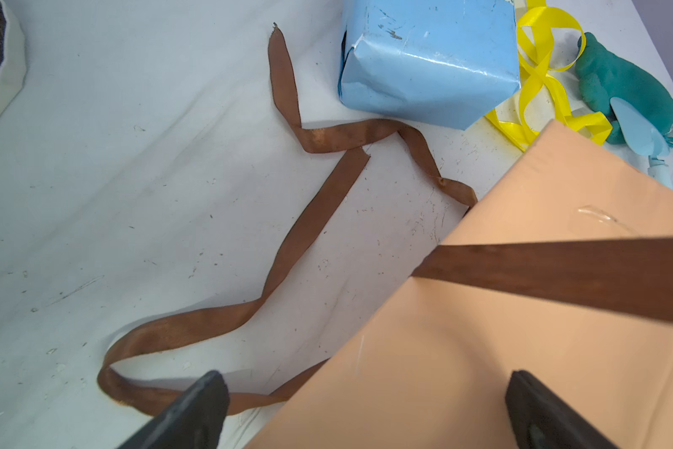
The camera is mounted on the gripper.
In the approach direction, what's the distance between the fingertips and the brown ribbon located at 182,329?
around 8.1cm
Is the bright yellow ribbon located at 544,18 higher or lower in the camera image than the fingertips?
higher
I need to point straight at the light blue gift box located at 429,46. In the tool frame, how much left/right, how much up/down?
right by 4.1cm, then up by 10.4cm
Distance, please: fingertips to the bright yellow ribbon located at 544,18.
around 42.5cm
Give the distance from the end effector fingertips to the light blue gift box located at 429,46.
around 20.3cm
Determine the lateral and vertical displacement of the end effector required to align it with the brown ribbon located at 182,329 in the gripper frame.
left by 12.9cm, then down by 5.8cm
